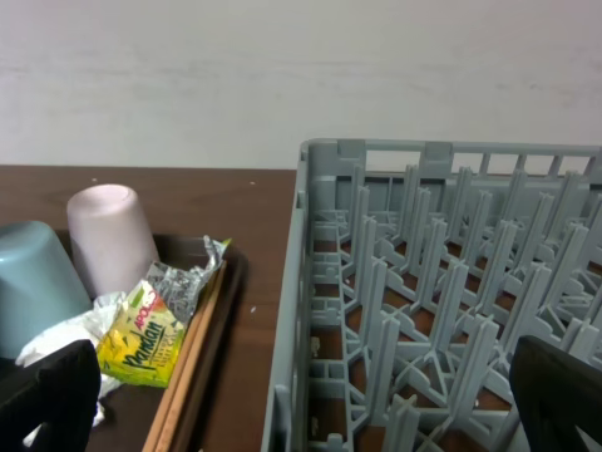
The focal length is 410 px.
To reach the white cup located at (114, 252), the hand has to go left.
The distance between the lens and the white cup located at (114, 252) is 33.6 cm.
The lateral shift required before the jaws line up with the light-blue cup located at (28, 289) is 19.4 cm to the left.
